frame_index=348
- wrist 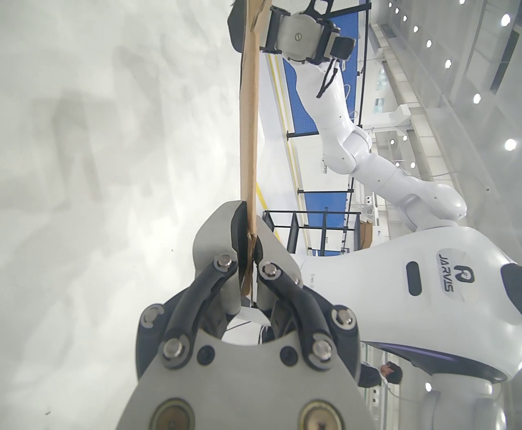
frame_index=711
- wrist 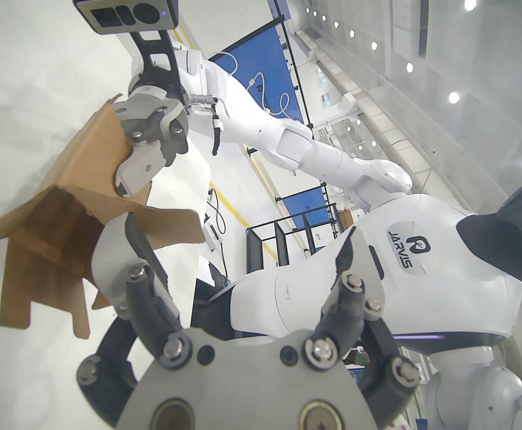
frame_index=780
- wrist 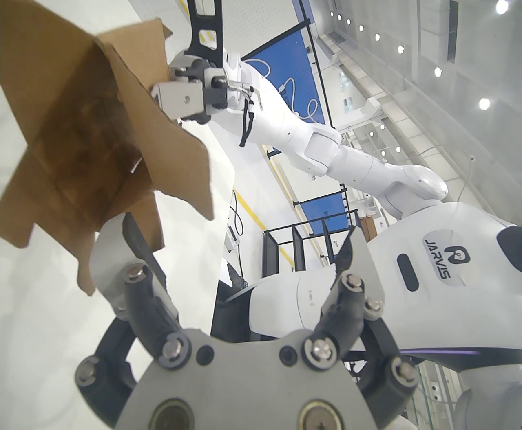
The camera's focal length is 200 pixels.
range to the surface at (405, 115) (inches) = 170
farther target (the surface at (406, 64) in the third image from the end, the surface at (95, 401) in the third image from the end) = surface at (406, 64) in the third image from the end
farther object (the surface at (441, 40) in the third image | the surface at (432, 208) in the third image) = surface at (441, 40) in the third image
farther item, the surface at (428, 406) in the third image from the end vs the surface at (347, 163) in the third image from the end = surface at (347, 163) in the third image from the end
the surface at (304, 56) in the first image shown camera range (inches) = 10
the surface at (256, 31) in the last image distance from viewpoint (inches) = 86
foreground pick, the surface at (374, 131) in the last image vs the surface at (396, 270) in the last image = surface at (396, 270) in the last image
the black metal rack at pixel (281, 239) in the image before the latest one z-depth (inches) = 88
